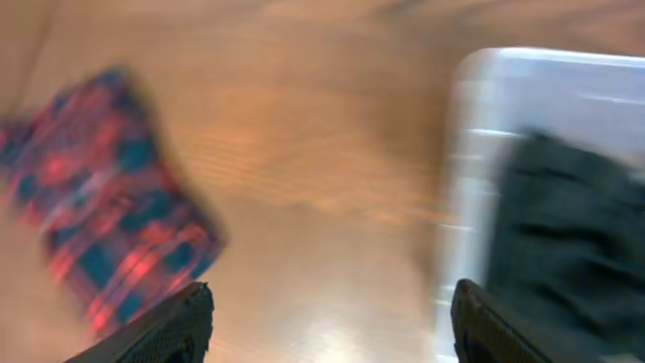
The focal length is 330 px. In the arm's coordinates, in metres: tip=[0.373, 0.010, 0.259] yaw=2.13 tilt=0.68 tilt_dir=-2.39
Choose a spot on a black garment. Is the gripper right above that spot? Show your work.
Black garment: pixel (567, 266)
Where the gripper would land: (361, 263)
Offset right in the image ≈ 0.188 m
Offset up in the image ≈ 0.000 m
Image right, in the arm's axes = (cos(yaw), sin(yaw)) = (cos(2.13), sin(2.13)) = (-0.531, 0.848)
Image up, in the arm's axes = (-sin(yaw), cos(yaw)) = (-0.848, -0.531)
Move = offset right × image right + offset up × image up = 0.188 × (-0.531, 0.848) + 0.000 × (-0.848, -0.531) = (-0.100, 0.159) m
Goal = tip + move = (0.373, 0.010) + (-0.100, 0.159) = (0.273, 0.169) m
Distance to move = √((-0.100)² + 0.159²) = 0.188 m
Lined up (within 0.02 m)? 0.188 ≥ 0.02, so no
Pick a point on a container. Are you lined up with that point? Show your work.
Container: pixel (569, 94)
Where the gripper would land: (361, 263)
Offset right in the image ≈ 0.169 m
Offset up in the image ≈ 0.135 m
Image right, in the arm's axes = (cos(yaw), sin(yaw)) = (cos(2.13), sin(2.13)) = (-0.531, 0.848)
Image up, in the arm's axes = (-sin(yaw), cos(yaw)) = (-0.848, -0.531)
Move = offset right × image right + offset up × image up = 0.169 × (-0.531, 0.848) + 0.135 × (-0.848, -0.531) = (-0.204, 0.072) m
Goal = tip + move = (0.373, 0.010) + (-0.204, 0.072) = (0.169, 0.082) m
Distance to move = √((-0.204)² + 0.072²) = 0.216 m
Lined up (within 0.02 m)? 0.216 ≥ 0.02, so no
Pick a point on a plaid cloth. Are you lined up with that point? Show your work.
Plaid cloth: pixel (133, 243)
Where the gripper would land: (361, 263)
Offset right in the image ≈ -0.258 m
Offset up in the image ≈ 0.018 m
Image right, in the arm's axes = (cos(yaw), sin(yaw)) = (cos(2.13), sin(2.13)) = (-0.531, 0.848)
Image up, in the arm's axes = (-sin(yaw), cos(yaw)) = (-0.848, -0.531)
Move = offset right × image right + offset up × image up = -0.258 × (-0.531, 0.848) + 0.018 × (-0.848, -0.531) = (0.122, -0.228) m
Goal = tip + move = (0.373, 0.010) + (0.122, -0.228) = (0.495, -0.218) m
Distance to move = √(0.122² + (-0.228)²) = 0.259 m
Lined up (within 0.02 m)? 0.259 ≥ 0.02, so no
